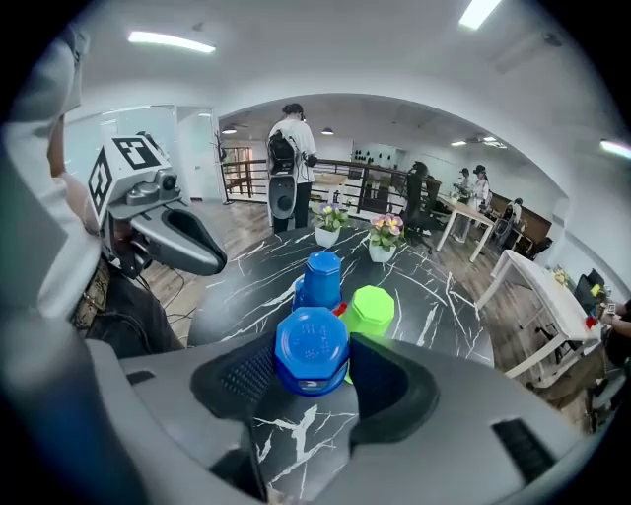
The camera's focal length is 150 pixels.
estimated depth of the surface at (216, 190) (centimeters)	327
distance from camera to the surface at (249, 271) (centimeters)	41
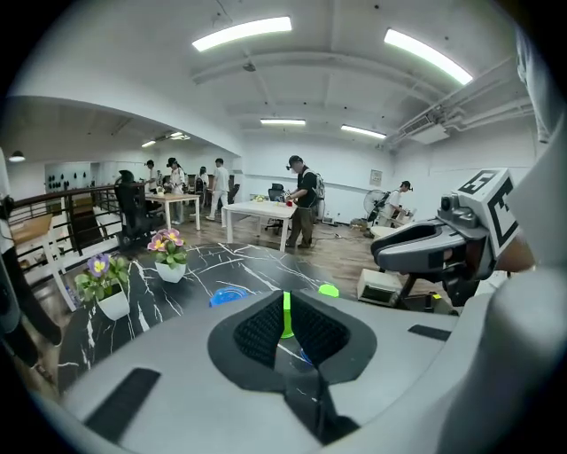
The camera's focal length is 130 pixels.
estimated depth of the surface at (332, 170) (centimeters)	421
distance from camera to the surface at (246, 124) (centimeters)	379
